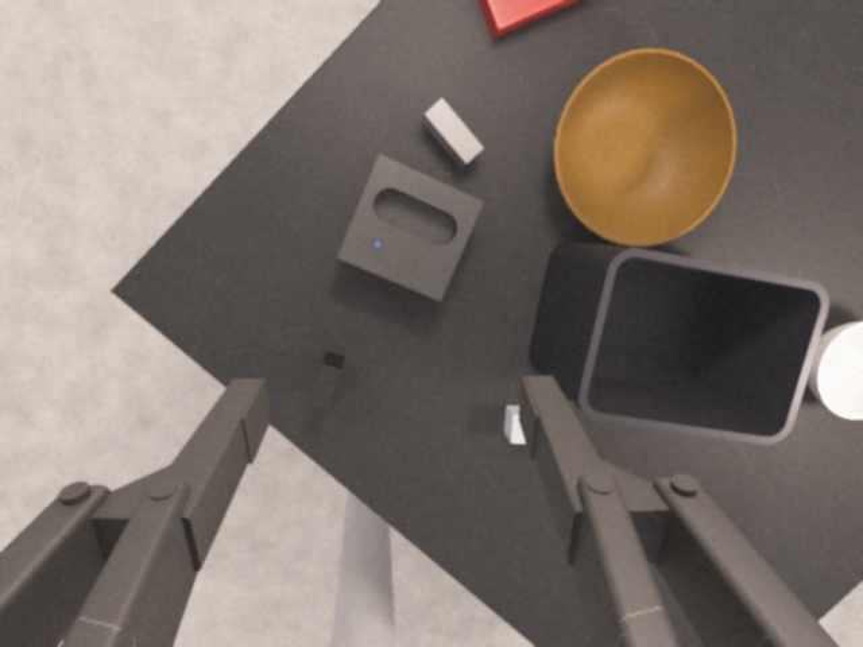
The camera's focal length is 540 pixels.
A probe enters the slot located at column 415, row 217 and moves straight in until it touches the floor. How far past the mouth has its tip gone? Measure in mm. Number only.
22

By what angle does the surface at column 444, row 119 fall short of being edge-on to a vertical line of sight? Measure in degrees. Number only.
90

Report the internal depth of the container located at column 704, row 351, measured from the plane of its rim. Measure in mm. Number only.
139

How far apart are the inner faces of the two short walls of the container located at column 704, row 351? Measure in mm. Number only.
180

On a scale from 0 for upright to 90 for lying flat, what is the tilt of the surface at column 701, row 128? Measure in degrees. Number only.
34

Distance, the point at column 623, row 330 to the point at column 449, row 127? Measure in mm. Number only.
279

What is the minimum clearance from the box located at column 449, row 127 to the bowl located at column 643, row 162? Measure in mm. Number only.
64

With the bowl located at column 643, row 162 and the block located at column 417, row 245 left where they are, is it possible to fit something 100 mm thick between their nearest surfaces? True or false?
false

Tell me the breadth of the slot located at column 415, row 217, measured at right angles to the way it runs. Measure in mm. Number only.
31

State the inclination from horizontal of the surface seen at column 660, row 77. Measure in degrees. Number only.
57

